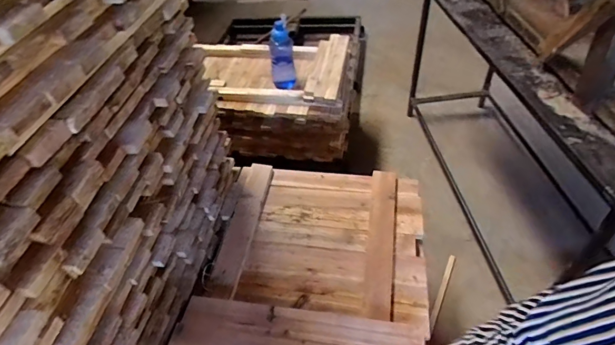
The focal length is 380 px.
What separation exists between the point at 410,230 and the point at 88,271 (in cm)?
69.8

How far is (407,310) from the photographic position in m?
0.818

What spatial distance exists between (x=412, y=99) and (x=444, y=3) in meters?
0.702

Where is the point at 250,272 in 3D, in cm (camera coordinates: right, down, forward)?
(-13.4, 23.5, 89.6)

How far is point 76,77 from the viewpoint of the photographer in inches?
19.00

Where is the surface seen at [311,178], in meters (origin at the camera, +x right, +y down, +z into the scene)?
(0.013, 0.017, 1.096)

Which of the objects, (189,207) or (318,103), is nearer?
(189,207)

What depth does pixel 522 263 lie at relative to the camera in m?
1.471

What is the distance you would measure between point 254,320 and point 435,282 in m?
0.999

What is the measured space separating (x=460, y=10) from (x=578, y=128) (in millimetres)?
709

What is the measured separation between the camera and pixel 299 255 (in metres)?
0.925

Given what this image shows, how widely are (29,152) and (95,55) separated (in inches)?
6.23

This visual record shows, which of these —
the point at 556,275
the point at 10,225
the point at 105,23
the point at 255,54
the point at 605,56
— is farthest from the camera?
the point at 255,54

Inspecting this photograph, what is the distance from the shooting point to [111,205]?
22.99 inches

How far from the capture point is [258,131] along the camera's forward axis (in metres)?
1.611

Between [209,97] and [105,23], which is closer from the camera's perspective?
[105,23]

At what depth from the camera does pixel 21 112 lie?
1.387 ft

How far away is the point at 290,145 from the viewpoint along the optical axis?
1658 millimetres

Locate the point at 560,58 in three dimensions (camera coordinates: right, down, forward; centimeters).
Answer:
(66.2, -30.0, 100.0)

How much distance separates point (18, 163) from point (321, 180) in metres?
0.752

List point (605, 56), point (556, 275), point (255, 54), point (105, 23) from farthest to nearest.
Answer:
1. point (255, 54)
2. point (556, 275)
3. point (605, 56)
4. point (105, 23)

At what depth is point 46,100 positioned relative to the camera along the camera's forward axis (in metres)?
0.445

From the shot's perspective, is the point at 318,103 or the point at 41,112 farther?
the point at 318,103
